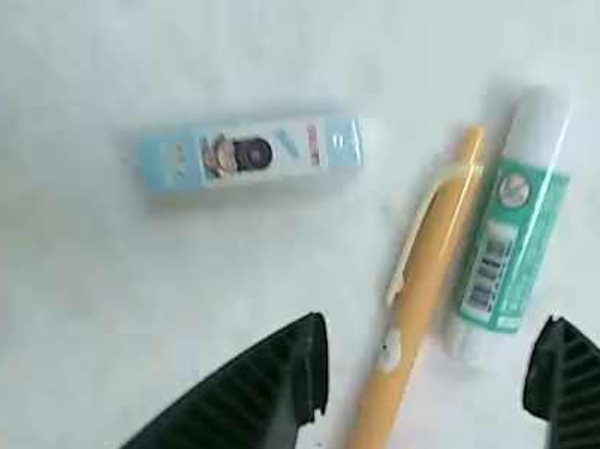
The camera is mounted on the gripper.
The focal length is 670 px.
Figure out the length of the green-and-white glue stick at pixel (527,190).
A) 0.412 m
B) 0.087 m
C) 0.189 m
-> B
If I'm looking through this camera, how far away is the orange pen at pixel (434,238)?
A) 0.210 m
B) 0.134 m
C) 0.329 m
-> A
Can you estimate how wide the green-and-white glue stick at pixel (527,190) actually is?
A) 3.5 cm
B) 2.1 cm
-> B
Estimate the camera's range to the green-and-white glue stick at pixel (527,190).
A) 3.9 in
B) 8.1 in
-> B
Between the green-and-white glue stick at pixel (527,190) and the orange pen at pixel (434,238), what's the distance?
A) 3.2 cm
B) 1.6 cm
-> A
